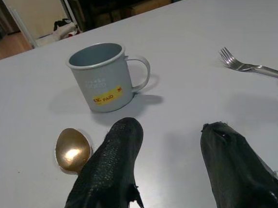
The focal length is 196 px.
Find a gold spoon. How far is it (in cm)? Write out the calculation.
Position in the image: (72, 149)
Edges: (60, 167), (82, 134)
Size in the image = sqrt((82 - 60)^2 + (167 - 134)^2) = 40 px
Physical size: about 4.5 cm
Distance from the camera = focal length * physical size / size in the image = 196 * 4.5 / 40 = 22.1 cm
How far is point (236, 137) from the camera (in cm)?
7.4
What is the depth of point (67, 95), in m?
0.337
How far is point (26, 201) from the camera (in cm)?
19.8
